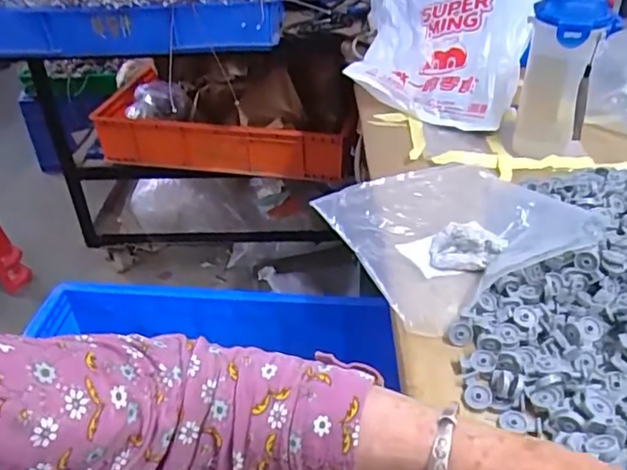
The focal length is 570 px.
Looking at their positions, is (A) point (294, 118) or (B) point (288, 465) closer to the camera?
(B) point (288, 465)

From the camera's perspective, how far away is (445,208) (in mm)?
604

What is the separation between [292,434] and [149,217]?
4.795ft

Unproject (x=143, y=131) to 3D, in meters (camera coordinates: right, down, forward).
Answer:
(-0.400, -0.245, 1.347)

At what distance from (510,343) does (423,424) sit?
0.18 m

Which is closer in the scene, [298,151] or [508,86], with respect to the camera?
[508,86]

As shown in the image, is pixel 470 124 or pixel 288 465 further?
pixel 470 124

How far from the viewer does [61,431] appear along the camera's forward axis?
26.2cm

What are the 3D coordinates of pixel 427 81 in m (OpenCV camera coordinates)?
(0.163, -0.219, 0.807)

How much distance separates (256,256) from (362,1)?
0.77 m

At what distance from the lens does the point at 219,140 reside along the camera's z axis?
4.268 feet

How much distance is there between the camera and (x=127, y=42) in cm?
96.3

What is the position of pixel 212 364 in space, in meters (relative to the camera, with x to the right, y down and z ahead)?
(-0.058, 0.075, 0.331)

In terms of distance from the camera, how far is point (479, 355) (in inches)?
17.58

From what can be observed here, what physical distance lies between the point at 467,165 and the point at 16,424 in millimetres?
561

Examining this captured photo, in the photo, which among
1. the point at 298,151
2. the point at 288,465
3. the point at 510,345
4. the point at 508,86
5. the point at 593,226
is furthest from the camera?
the point at 298,151

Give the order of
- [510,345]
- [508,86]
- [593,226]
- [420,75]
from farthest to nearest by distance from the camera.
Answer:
[420,75], [508,86], [593,226], [510,345]

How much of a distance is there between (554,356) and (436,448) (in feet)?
0.64

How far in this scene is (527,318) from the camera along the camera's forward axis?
0.46 m

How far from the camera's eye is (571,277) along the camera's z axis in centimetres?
48.1

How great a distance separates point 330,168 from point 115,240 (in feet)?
2.17

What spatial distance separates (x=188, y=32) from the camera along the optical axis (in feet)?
3.10

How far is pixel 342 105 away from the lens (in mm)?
1275
